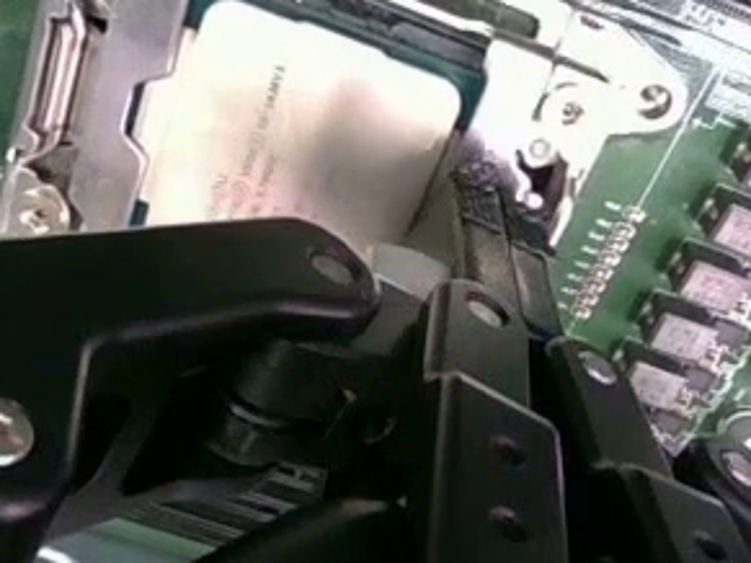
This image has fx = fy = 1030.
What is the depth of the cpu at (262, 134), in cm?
14.9
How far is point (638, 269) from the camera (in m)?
0.169
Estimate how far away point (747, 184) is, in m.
0.154
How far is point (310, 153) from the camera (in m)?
0.151
